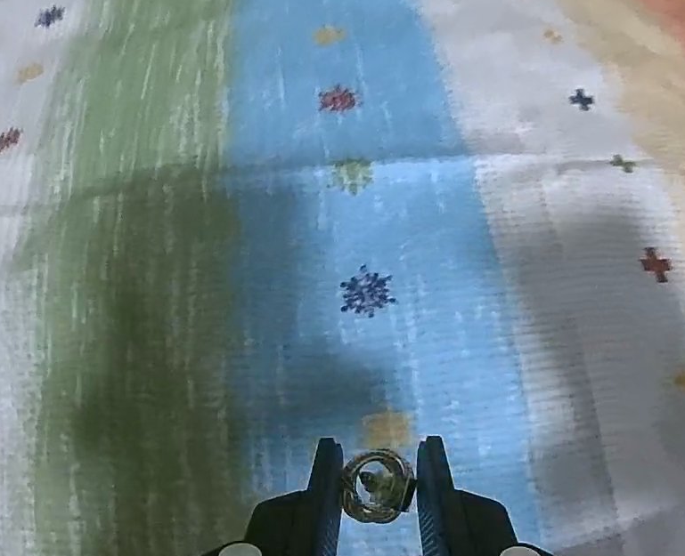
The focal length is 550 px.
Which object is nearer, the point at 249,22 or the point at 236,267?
the point at 236,267

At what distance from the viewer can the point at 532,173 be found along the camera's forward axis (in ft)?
0.85

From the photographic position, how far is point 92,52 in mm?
294

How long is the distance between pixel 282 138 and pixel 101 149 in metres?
0.10

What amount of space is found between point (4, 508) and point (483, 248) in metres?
0.23

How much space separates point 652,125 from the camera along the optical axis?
284 millimetres

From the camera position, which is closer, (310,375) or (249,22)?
(310,375)

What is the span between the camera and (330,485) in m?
0.10

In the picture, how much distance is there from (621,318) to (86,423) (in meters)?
0.23

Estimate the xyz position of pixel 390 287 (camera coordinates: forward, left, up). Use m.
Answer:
(0.230, -0.020, -0.004)

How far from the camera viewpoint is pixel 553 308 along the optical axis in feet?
0.75

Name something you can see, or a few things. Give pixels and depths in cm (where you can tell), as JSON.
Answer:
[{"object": "striped cloth", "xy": [156, 164], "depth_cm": 25.6}, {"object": "small gold ring-shaped jewel", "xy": [373, 489]}]

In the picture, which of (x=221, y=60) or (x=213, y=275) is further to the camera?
(x=221, y=60)

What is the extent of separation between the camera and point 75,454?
19.0 centimetres

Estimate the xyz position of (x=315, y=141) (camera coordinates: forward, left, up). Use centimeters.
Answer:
(26.5, 1.4, 6.7)

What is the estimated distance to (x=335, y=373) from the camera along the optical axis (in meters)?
0.21

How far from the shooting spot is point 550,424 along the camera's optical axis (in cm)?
20.6

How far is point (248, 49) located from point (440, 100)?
0.12 metres
